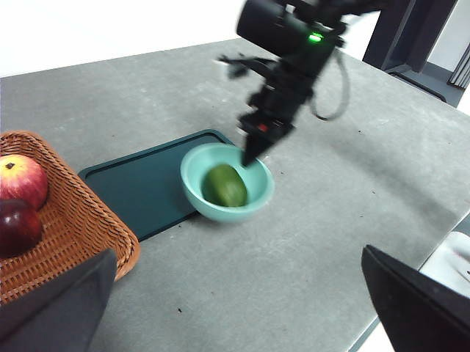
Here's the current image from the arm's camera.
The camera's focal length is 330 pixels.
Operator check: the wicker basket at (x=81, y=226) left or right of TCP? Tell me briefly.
The wicker basket at (x=81, y=226) lies to the gripper's left.

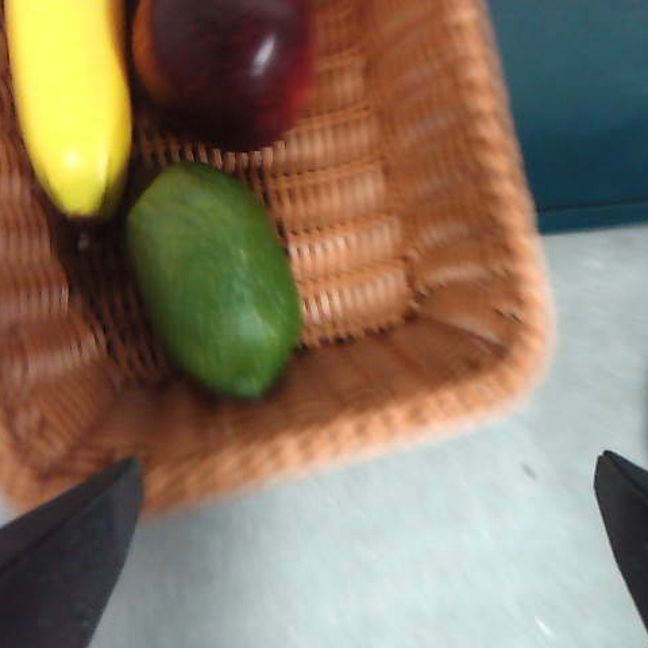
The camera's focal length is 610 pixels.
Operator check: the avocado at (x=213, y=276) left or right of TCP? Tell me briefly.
The avocado at (x=213, y=276) lies to the gripper's left.

